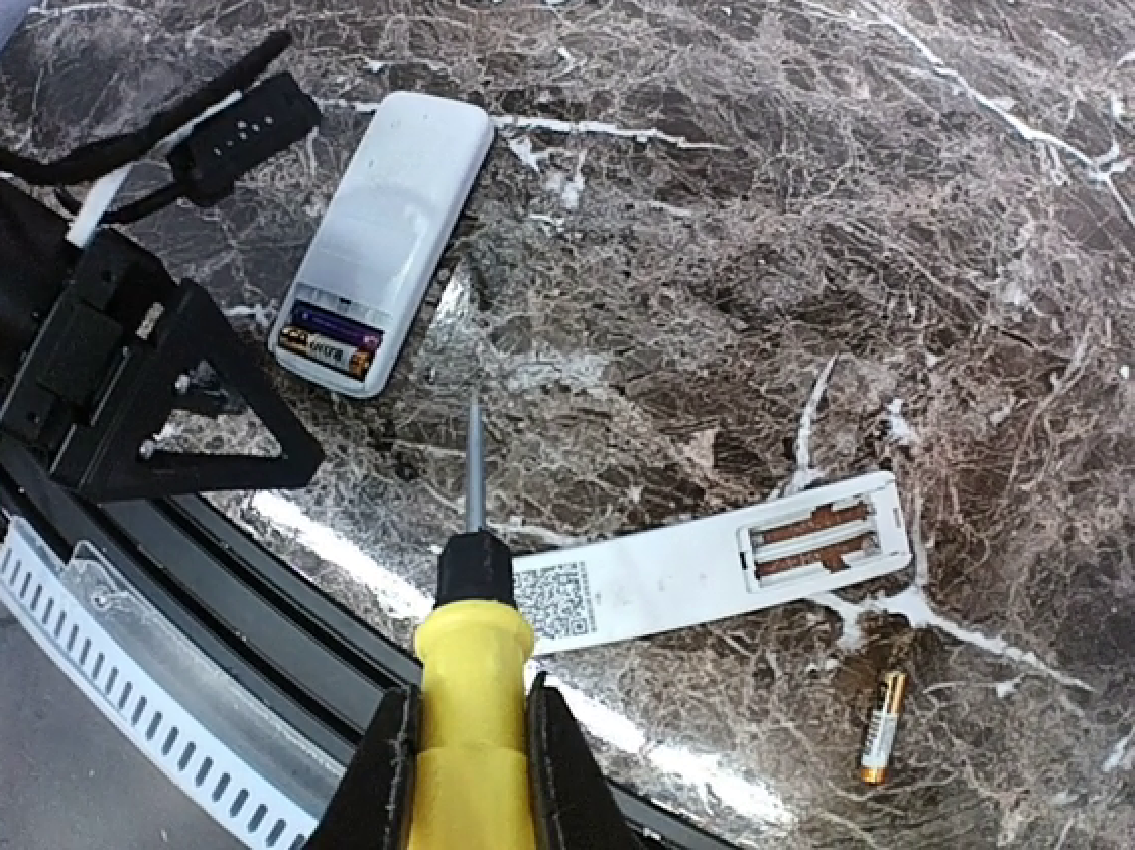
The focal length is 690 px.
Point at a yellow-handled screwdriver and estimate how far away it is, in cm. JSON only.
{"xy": [474, 643], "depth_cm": 9.4}
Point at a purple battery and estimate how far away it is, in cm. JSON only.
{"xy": [309, 317], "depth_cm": 27.9}
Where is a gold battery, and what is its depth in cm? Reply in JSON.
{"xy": [886, 714], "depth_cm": 19.6}
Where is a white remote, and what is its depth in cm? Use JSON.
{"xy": [353, 301], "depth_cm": 27.4}
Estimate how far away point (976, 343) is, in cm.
22.3
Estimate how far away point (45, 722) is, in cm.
28.5
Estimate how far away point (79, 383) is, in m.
0.170
